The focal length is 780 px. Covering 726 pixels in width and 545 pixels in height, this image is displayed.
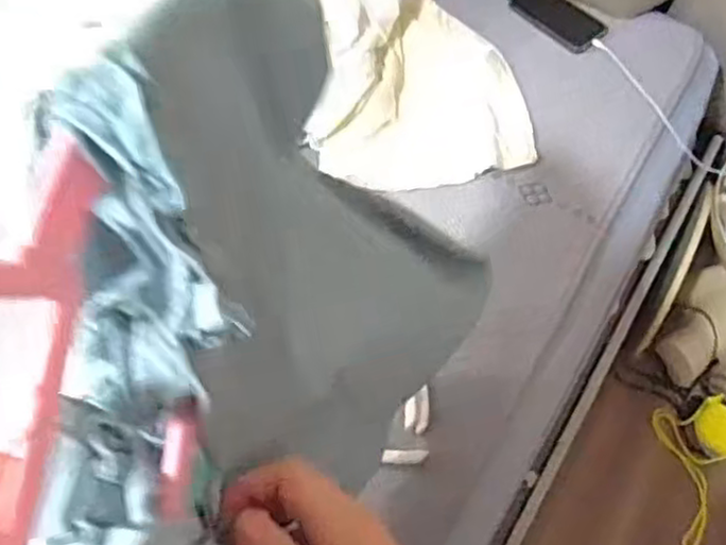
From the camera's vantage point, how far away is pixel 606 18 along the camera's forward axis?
1169mm

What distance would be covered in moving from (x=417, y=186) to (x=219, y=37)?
78.7 centimetres

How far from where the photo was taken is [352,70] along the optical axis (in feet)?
3.46

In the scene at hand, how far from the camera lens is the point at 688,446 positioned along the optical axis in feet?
4.55

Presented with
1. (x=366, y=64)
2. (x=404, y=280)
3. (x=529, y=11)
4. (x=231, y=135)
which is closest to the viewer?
(x=231, y=135)

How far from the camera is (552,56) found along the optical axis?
3.761ft

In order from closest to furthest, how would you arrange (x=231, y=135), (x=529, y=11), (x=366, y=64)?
(x=231, y=135) → (x=366, y=64) → (x=529, y=11)

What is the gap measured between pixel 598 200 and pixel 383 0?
16.14 inches

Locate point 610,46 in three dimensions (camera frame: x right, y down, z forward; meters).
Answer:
(0.372, -0.338, 1.125)

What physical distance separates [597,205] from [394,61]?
1.181 feet

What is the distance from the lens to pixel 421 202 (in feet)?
3.48

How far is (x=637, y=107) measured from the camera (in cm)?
108.0

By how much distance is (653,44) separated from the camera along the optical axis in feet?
3.65

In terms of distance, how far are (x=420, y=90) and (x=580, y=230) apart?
1.007 feet

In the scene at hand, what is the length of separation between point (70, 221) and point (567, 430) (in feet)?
3.38

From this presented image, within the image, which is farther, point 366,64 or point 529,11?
point 529,11

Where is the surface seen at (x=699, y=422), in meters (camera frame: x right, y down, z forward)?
(0.639, 0.284, 1.398)

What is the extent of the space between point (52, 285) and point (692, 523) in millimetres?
1380

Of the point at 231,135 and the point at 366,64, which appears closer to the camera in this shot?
the point at 231,135

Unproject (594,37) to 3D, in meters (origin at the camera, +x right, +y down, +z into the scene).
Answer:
(0.352, -0.355, 1.142)

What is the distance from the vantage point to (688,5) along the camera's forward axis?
3.877ft

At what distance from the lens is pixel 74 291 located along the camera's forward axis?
8.36 inches
